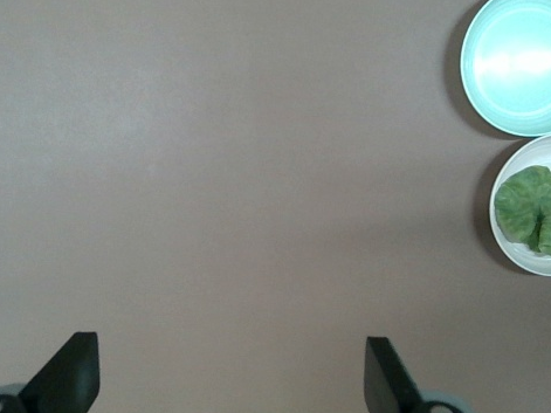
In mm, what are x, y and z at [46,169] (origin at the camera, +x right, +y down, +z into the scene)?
(-315, -51, 609)

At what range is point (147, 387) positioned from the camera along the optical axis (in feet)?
2.182

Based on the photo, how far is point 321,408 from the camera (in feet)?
2.231

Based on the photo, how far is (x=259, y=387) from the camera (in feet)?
2.202

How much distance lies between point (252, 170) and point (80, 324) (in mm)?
332

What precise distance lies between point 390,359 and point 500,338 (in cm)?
63.0

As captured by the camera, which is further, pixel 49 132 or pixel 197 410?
pixel 197 410

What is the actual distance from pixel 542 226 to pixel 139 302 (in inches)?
22.15

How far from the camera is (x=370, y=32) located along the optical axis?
598 mm

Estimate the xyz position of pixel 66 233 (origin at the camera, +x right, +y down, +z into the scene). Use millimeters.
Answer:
(-293, 37, 624)

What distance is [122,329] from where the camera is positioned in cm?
65.0

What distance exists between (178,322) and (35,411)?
0.553 metres

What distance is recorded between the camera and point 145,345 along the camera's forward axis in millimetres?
655

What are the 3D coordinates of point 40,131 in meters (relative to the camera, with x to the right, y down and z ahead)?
(-0.320, -0.102, 0.601)

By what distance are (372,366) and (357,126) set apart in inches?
19.96

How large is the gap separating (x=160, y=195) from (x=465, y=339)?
0.483 metres

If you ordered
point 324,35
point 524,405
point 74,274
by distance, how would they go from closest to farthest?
point 324,35 < point 74,274 < point 524,405

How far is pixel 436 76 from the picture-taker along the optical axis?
611 mm

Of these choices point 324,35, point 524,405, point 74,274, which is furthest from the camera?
point 524,405

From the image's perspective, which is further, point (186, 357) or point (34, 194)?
point (186, 357)

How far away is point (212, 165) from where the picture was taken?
61.7cm

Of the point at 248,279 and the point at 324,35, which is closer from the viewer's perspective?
the point at 324,35

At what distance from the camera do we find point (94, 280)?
25.06 inches
